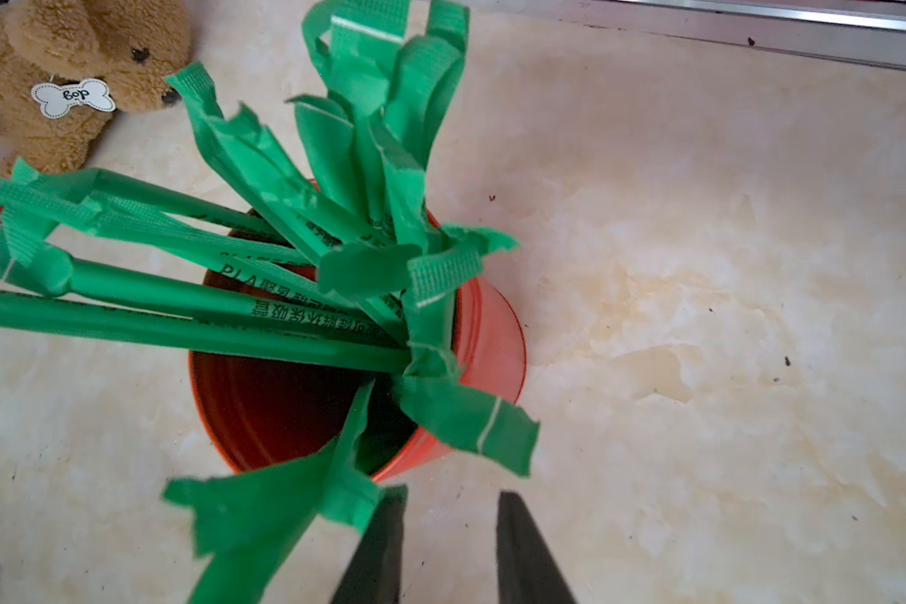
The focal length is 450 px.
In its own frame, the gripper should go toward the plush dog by 28 cm left and 8 cm up.
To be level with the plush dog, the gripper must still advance 28 cm.
